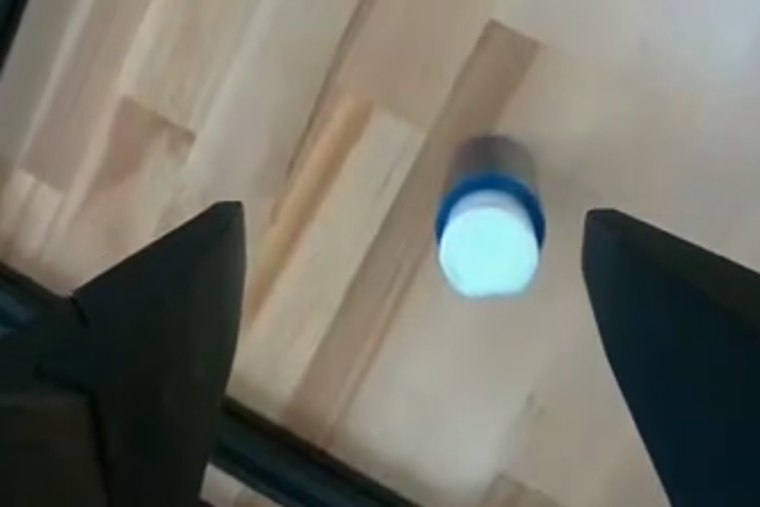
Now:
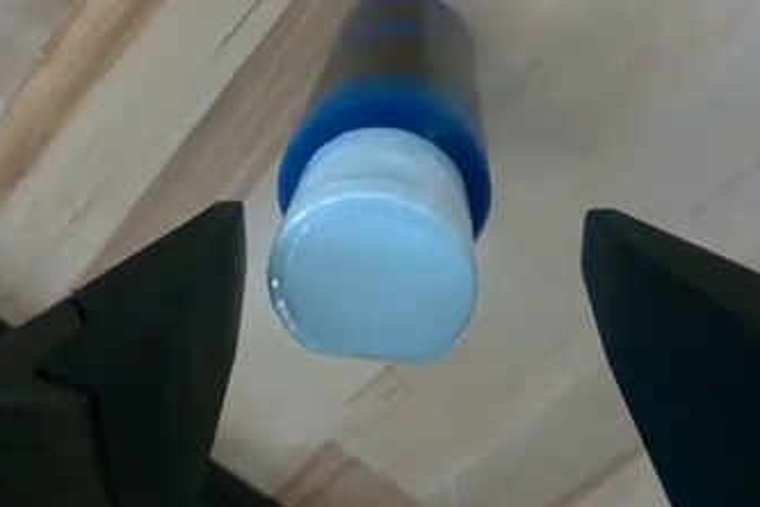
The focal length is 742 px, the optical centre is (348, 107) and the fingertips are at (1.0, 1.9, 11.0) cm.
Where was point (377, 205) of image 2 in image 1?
[485, 215]
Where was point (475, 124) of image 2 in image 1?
[535, 193]
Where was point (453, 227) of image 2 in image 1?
[523, 223]
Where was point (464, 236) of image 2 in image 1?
[533, 238]
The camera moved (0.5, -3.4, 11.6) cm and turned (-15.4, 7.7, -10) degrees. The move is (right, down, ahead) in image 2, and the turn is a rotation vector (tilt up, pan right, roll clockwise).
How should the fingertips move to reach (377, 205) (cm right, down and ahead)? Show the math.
Same point in image 1: (485, 215)
Lens distortion: small
Without the rotation = (485, 215) rotated by (15.4, -7.7, 10) degrees = (380, 28)
Shift in y = 28 - 205 = -177 px
Pixels from centre = 28 - 107 = -79 px
Depth = (focal length * move down - pixels from centre * move ahead) / shift = (742 * (-3.4) - (-79) * 11.6) / (-177) = (-2522.8 - (-916.4)) / (-177) = -1606.4 / (-177) = 9.1 cm
Right of the camera = (x - centre x) * depth / focal length = (377 - 348) * 9.1 / 742 = 0.4 cm
Down from the camera = (y - centre y) * depth / focal length = (205 - 107) * 9.1 / 742 = 1.2 cm
Offset = (right, down, depth) - fingertips = (0.4, 1.2, 9.1) - (1.0, 1.9, 11.0) = (-0.6, -0.7, -1.9) cm
If I closed now, would that point be between the fingertips? maybe
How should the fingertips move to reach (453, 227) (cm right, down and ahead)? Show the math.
Same point in image 1: (523, 223)
Lens distortion: small
Without the rotation = (523, 223) rotated by (15.4, -7.7, 10) degrees = (414, 42)
Shift in y = 42 - 227 = -185 px
Pixels from centre = 42 - 107 = -65 px
Depth = (focal length * move down - pixels from centre * move ahead) / shift = (742 * (-3.4) - (-65) * 11.6) / (-185) = (-2522.8 - (-754)) / (-185) = -1768.8 / (-185) = 9.6 cm
Right of the camera = (x - centre x) * depth / focal length = (453 - 348) * 9.6 / 742 = 1.4 cm
Down from the camera = (y - centre y) * depth / focal length = (227 - 107) * 9.6 / 742 = 1.6 cm
Offset = (right, down, depth) - fingertips = (1.4, 1.6, 9.6) - (1.0, 1.9, 11.0) = (0.4, -0.3, -1.4) cm
If I closed now, would that point be between the fingertips? yes
